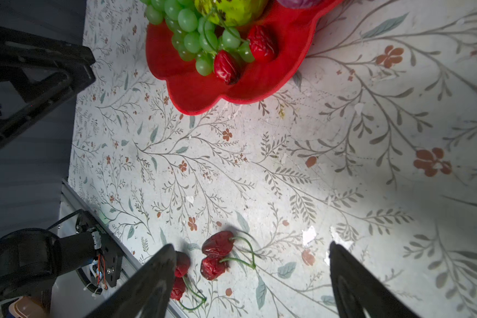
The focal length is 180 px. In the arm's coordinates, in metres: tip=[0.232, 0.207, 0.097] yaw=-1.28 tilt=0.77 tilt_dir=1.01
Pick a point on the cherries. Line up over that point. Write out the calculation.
Cherries: pixel (218, 246)
Where the gripper would land: (303, 215)
Offset right in the picture ~ -0.081 m
Offset up in the picture ~ -0.033 m
Picture right, in the arm's axes = (cos(yaw), sin(yaw)) = (cos(-1.28), sin(-1.28)) = (0.287, -0.958)
Picture up, in the arm's axes = (-sin(yaw), cos(yaw)) = (0.958, 0.287)
Move = offset right * picture right + offset up * picture up = -0.081 * (0.287, -0.958) + (-0.033) * (0.958, 0.287) = (-0.055, 0.068) m
Goal = tip + move = (0.232, 0.207) + (-0.055, 0.068) = (0.177, 0.275) m
Length of the move = sqrt((-0.055)**2 + 0.068**2) = 0.087 m
Lined up before the move (within 0.02 m)? 0.087 >= 0.02, so no
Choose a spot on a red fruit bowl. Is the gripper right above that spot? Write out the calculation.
Red fruit bowl: pixel (199, 91)
Where the gripper would land: (303, 215)
Offset right in the picture ~ -0.100 m
Offset up in the picture ~ 0.119 m
Picture right, in the arm's axes = (cos(yaw), sin(yaw)) = (cos(-1.28), sin(-1.28)) = (0.287, -0.958)
Picture up, in the arm's axes = (-sin(yaw), cos(yaw)) = (0.958, 0.287)
Move = offset right * picture right + offset up * picture up = -0.100 * (0.287, -0.958) + 0.119 * (0.958, 0.287) = (0.085, 0.130) m
Goal = tip + move = (0.232, 0.207) + (0.085, 0.130) = (0.317, 0.337) m
Length of the move = sqrt(0.085**2 + 0.130**2) = 0.155 m
Lined up (within 0.02 m)? 0.155 >= 0.02, so no
